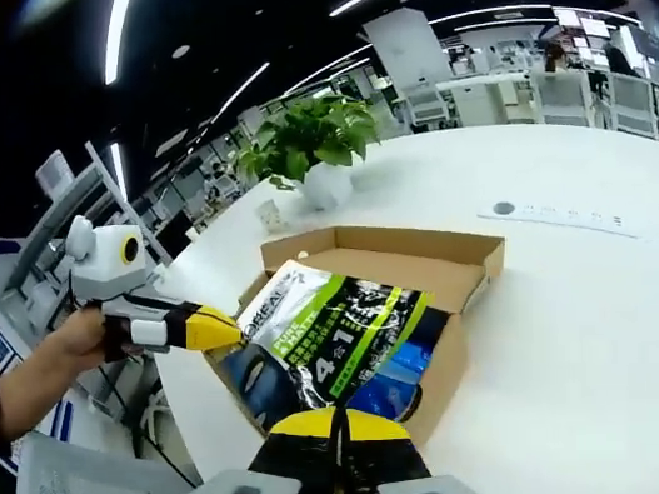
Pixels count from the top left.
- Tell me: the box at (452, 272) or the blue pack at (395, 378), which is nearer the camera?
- The blue pack.
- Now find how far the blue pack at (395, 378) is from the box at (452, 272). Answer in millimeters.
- 171 mm.
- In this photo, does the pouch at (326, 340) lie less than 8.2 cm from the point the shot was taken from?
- No.
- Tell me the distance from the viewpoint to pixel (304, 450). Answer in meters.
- 0.061 m.
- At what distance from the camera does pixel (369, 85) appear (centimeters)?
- 525.5 cm.
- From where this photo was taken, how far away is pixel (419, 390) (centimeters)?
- 14.8 cm.
